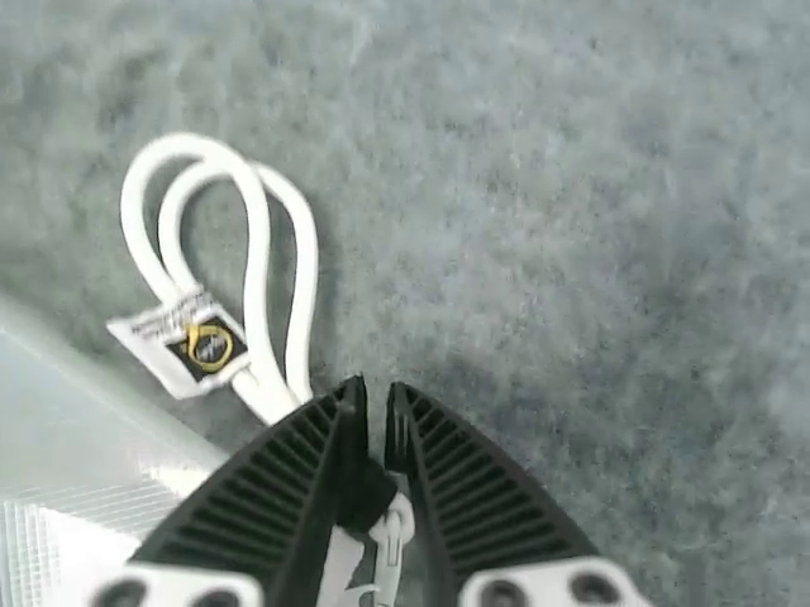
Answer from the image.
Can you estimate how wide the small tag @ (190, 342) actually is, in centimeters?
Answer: 2.8cm
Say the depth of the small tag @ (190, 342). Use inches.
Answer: 5.9in
